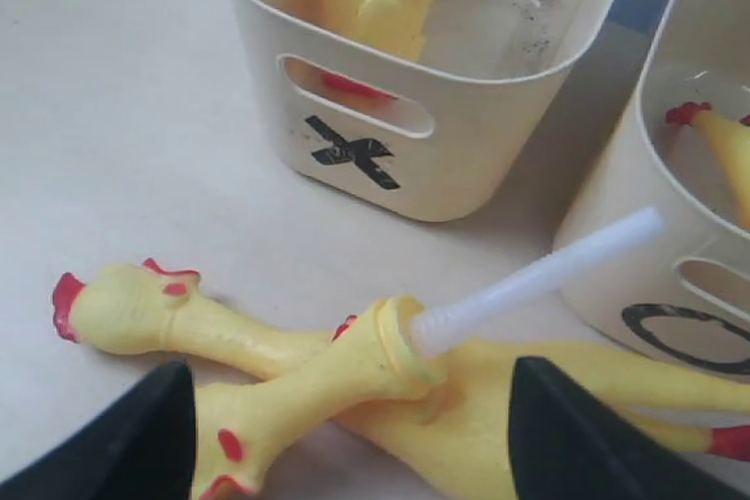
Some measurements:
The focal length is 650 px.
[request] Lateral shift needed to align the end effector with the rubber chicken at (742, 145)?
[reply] right: 19.2 cm
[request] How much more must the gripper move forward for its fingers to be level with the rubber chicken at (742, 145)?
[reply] 20.9 cm
